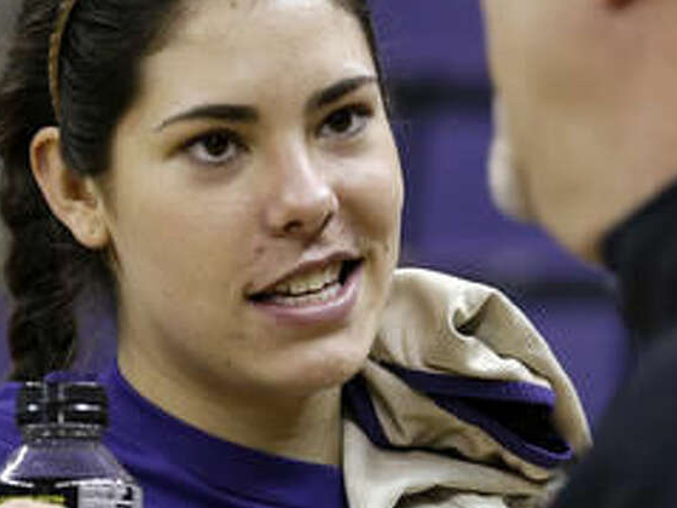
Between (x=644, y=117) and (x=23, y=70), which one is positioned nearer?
(x=644, y=117)

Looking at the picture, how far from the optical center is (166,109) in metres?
3.64

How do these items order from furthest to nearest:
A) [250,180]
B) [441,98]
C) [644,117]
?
[441,98]
[250,180]
[644,117]

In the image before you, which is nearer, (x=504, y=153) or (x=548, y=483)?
(x=504, y=153)

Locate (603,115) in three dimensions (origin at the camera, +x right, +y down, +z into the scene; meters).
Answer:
(0.11, -0.06, 2.10)

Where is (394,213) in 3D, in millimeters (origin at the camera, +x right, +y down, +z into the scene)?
(42, -30, 3669)

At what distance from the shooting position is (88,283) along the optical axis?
13.2 feet

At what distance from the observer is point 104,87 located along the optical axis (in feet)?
12.3

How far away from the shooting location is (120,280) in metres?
3.89

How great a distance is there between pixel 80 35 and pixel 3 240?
51 cm

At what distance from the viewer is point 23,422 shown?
3.16 meters

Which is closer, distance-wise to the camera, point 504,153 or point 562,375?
point 504,153

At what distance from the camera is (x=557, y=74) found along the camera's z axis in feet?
6.95

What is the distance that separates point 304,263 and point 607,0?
1.51m

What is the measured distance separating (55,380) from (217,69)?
0.32 m

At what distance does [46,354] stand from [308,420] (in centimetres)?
34

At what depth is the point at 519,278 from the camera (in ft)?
25.4

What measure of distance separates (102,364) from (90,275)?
16cm

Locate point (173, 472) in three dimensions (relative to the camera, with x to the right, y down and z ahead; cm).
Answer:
(-12, 17, 370)

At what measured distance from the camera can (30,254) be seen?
4.07 metres

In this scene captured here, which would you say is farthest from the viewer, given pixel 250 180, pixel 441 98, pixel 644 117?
pixel 441 98

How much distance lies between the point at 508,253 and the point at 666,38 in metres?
6.35

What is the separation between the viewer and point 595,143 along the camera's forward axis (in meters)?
2.11
